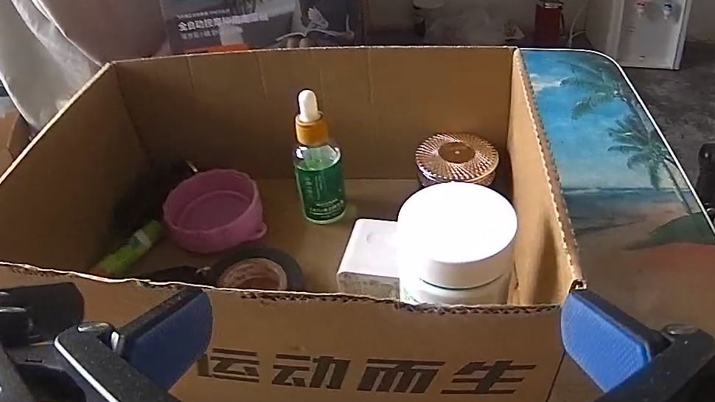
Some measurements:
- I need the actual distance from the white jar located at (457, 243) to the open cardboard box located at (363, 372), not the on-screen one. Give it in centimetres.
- 7.2 cm
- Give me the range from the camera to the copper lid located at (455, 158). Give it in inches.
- 15.0 in
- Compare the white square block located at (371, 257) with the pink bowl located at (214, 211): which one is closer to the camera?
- the white square block
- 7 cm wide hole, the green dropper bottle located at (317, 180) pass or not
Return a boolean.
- true
